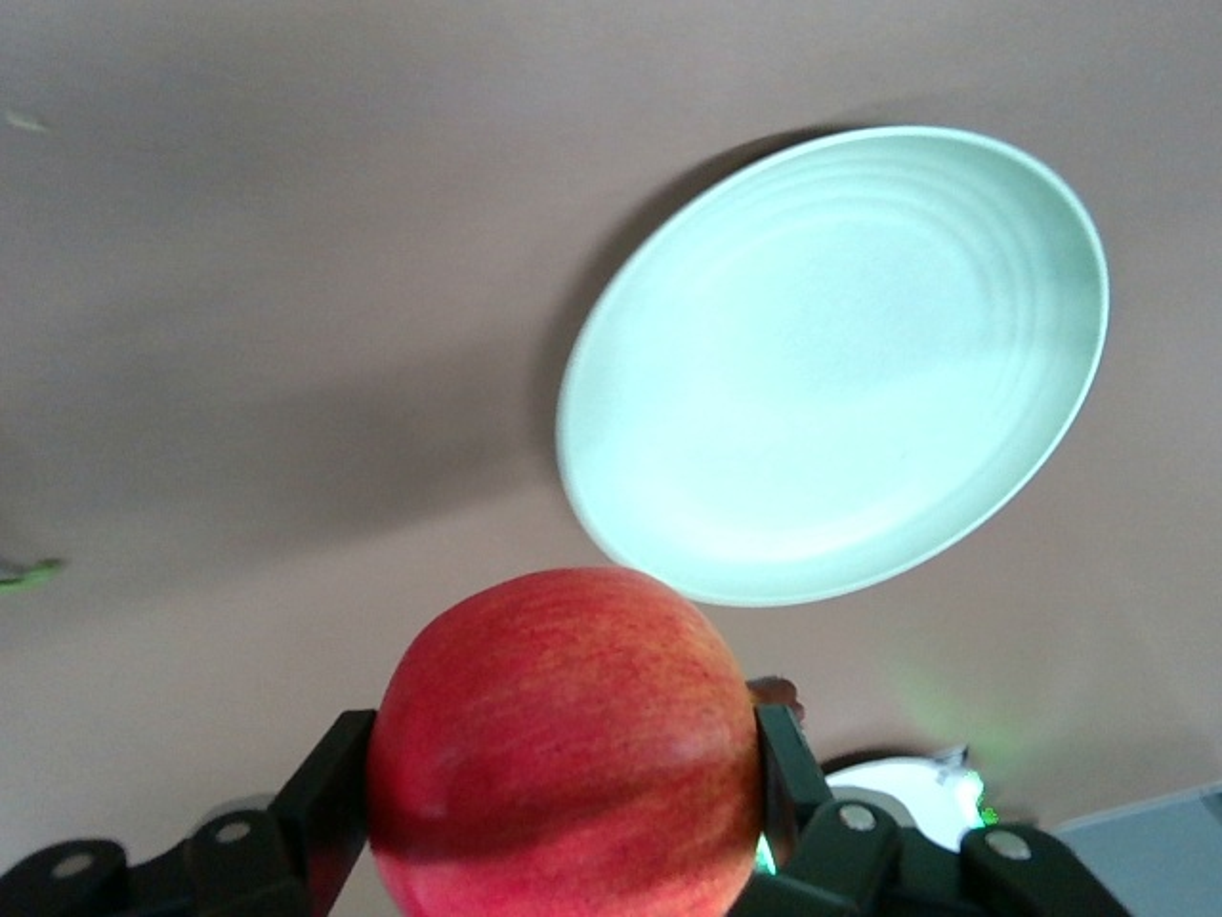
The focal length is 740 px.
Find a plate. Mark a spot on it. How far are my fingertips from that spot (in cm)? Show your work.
Where the fingertips would meet: pixel (567, 730), depth ≈ 16.4 cm
Plate: pixel (846, 352), depth ≈ 30.7 cm
Ahead = object depth − fingertip depth = 30.7 − 16.4 = 14.3 cm
Right of the fingertips ≈ 10.7 cm
Down from the fingertips ≈ -10.5 cm
Distance = √(ahead² + right² + down²) = √(14.3² + 10.7² + (-10.5)²) = 20.7 cm
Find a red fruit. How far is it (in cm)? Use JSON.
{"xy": [566, 753], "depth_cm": 12.0}
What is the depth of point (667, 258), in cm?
26.4
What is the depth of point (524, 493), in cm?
33.8
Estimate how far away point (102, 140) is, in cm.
22.5
